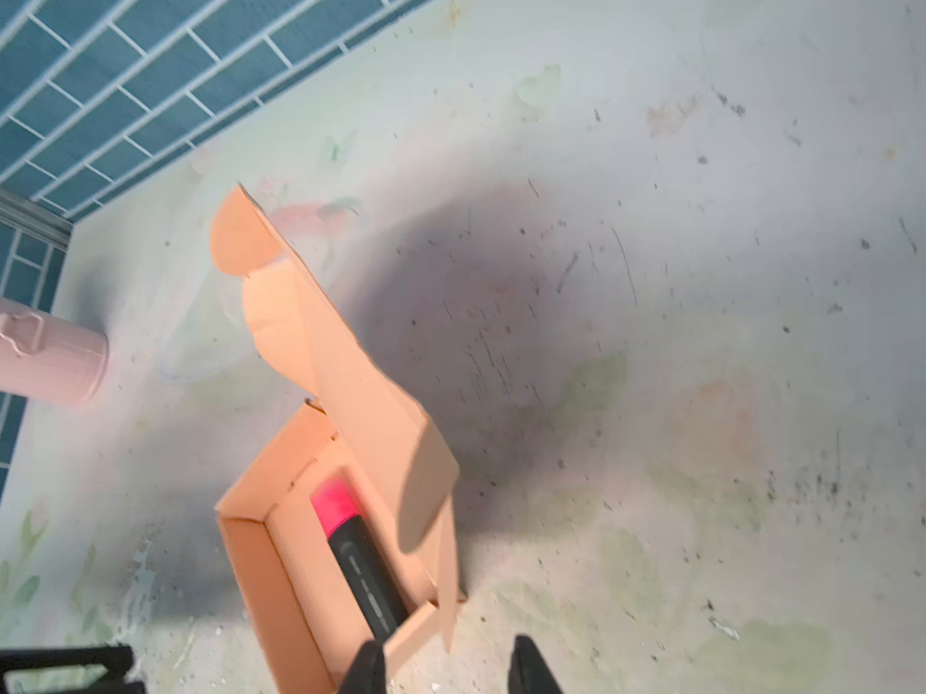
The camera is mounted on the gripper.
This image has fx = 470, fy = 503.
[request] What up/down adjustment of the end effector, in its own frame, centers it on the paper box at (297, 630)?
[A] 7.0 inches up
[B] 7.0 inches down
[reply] [B]
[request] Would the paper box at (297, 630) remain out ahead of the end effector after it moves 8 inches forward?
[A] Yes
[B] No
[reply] [B]
